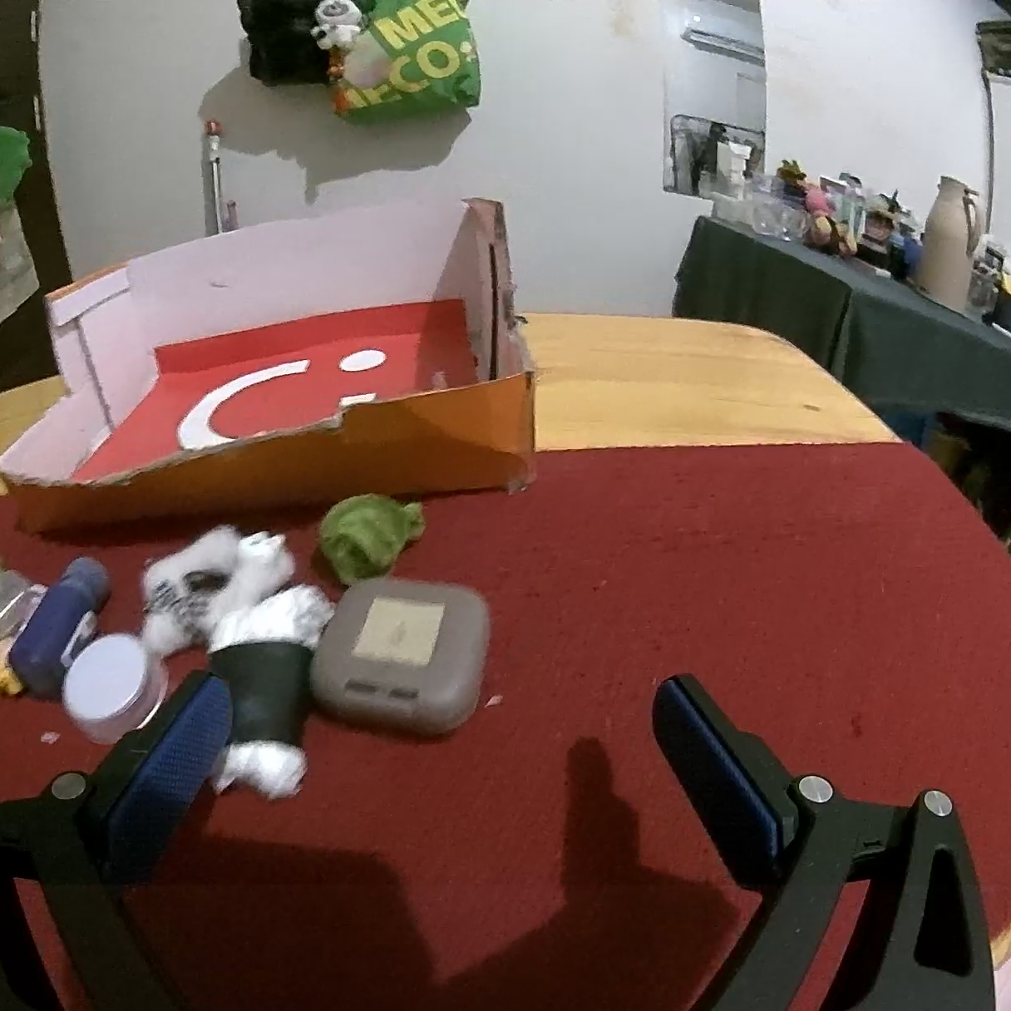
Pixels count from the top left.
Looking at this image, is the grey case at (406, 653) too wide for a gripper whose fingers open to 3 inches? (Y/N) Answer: N
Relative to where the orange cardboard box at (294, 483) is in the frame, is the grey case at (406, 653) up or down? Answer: down
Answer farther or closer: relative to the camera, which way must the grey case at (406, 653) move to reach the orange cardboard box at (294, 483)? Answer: farther
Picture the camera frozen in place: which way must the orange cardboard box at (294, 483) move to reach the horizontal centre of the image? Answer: right
